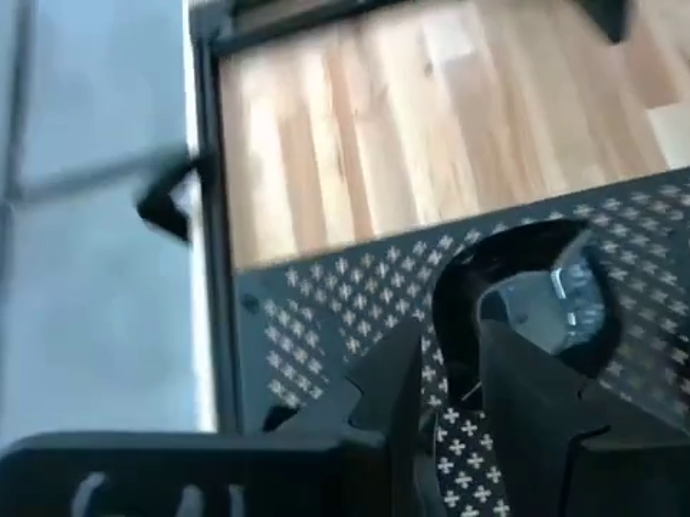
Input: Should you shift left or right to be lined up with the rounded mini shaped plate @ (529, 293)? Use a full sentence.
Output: The side of the gripper that the rounded mini shaped plate @ (529, 293) is on is the right.
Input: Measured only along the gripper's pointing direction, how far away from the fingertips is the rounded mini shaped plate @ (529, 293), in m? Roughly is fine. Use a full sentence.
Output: Along the gripper's pointing direction, the rounded mini shaped plate @ (529, 293) lies ahead of the fingertips by 0.13 m.
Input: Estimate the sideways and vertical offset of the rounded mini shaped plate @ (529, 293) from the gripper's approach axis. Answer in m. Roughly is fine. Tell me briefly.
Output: Move 0.05 m to the right and 0.04 m down.
